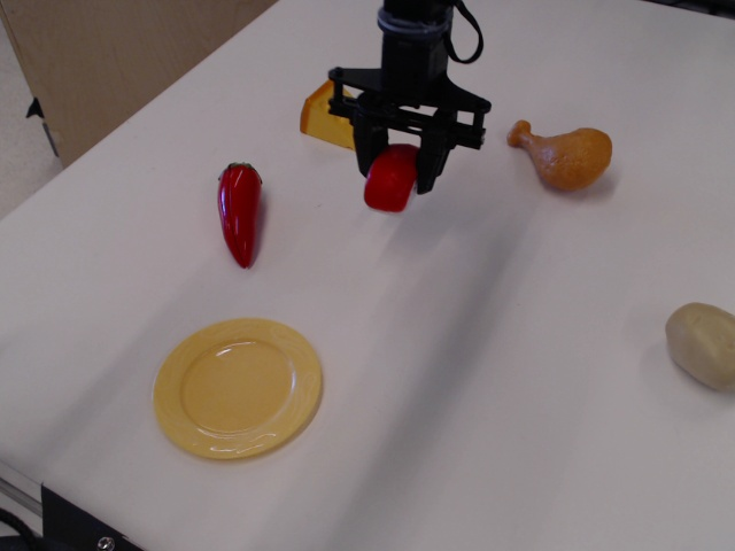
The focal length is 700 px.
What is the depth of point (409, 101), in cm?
41.2
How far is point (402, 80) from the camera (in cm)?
40.6
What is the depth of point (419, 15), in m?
0.375
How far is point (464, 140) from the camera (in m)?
0.424
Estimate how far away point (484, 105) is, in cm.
41.0
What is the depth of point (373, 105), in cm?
43.5
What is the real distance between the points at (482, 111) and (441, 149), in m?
0.034
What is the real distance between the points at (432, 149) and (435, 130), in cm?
1.3
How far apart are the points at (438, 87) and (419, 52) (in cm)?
3.7
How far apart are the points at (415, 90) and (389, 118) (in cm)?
3.3
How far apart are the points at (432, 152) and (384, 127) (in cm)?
4.6
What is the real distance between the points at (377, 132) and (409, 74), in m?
0.053
